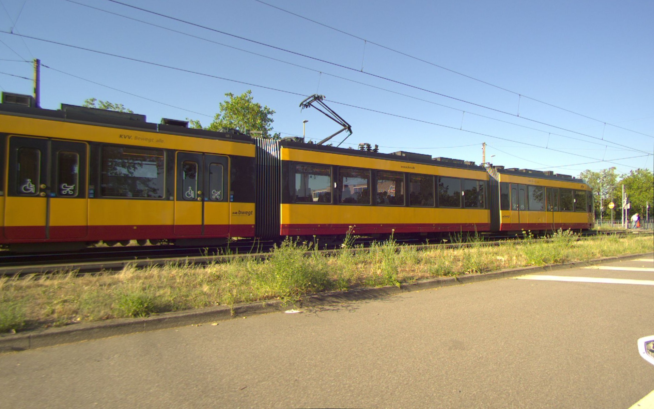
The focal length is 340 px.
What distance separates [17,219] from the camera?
7705mm

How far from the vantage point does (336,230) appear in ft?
40.1

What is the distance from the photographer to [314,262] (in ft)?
18.8

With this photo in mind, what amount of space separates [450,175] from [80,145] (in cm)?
1379

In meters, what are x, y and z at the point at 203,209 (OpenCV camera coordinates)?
(-3.68, 0.06, 9.82)

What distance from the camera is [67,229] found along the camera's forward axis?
8.20 m

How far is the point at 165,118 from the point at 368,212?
7513 millimetres

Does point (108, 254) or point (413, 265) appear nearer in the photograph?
point (413, 265)

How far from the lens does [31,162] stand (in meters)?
7.88

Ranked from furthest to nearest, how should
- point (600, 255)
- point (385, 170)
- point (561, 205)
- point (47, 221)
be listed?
point (561, 205) → point (385, 170) → point (600, 255) → point (47, 221)

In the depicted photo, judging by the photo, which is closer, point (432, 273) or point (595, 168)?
point (432, 273)

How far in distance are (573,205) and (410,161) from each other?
14734mm

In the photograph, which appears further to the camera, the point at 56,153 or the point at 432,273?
the point at 56,153

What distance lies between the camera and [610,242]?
12076 millimetres

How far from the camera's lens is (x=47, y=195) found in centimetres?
796

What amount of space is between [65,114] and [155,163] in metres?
2.29

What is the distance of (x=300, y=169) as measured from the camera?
1150cm

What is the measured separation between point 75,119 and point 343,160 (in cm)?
798

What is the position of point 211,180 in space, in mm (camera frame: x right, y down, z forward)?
(-4359, -930, 12347)

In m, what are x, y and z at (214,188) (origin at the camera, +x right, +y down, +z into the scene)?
(-3.45, -0.53, 10.05)

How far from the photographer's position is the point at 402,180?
56.6 feet

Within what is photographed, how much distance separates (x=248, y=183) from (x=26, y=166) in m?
5.25

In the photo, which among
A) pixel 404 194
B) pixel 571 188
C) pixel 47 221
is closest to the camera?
pixel 47 221
